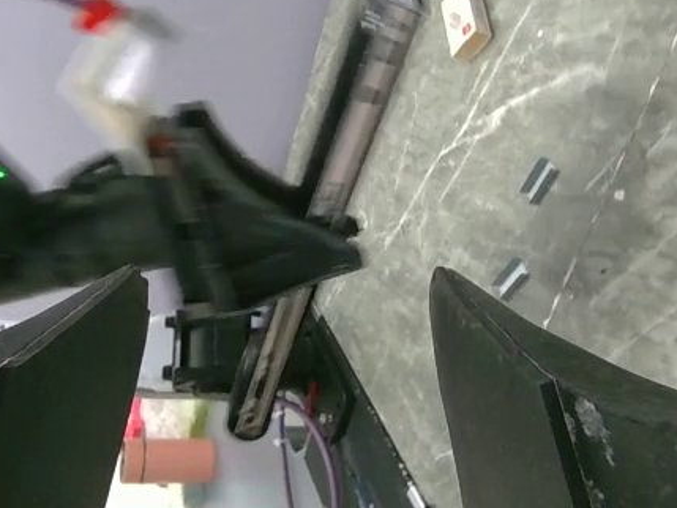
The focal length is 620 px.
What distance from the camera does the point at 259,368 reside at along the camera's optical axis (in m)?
0.37

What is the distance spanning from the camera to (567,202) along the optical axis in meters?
0.36

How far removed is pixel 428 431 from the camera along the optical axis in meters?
0.46

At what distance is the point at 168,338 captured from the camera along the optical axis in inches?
22.83

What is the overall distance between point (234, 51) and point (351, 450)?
0.49 meters

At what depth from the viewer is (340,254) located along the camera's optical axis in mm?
326

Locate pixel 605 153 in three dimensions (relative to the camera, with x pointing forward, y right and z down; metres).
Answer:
(0.336, 0.143, -0.054)

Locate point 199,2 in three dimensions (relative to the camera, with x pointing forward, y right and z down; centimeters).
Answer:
(72.4, -16.9, -30.6)

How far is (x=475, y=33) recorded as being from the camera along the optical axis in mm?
429

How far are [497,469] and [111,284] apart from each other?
80 millimetres

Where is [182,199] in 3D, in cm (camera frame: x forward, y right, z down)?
(29.5, -7.5, -2.6)

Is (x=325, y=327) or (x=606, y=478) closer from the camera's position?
(x=606, y=478)

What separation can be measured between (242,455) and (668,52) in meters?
0.72

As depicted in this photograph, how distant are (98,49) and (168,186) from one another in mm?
70

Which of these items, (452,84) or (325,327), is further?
(325,327)

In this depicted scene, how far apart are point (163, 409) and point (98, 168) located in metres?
0.73

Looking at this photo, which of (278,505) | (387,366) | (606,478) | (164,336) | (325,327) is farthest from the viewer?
(278,505)

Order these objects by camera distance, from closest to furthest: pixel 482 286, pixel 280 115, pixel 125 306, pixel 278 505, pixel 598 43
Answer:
pixel 125 306
pixel 598 43
pixel 482 286
pixel 278 505
pixel 280 115

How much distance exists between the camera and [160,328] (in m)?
0.58

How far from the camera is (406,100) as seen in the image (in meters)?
0.54

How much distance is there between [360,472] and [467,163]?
0.28 metres

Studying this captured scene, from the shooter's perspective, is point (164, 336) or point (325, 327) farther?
point (325, 327)

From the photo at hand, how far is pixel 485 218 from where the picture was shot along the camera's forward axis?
425mm
